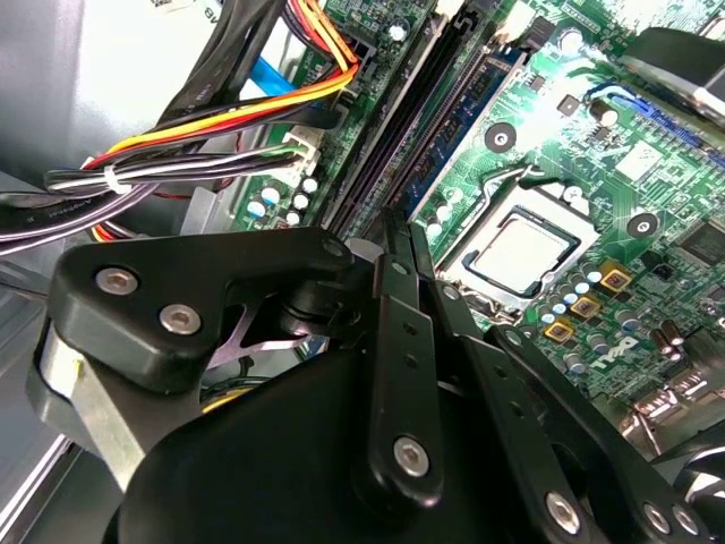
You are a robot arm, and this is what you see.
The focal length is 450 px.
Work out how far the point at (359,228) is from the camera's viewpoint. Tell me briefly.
Looks like 19.7 centimetres.
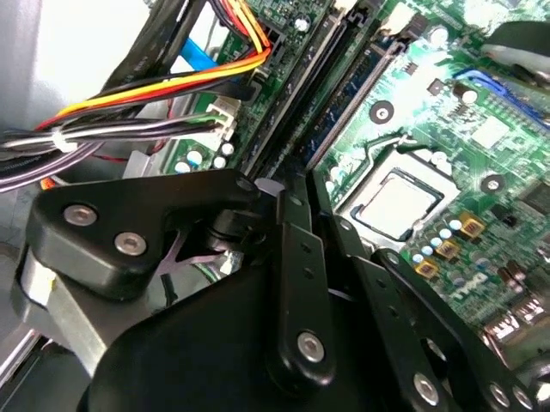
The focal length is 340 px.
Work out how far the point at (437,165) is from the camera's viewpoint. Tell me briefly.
Looks like 17.4 centimetres.
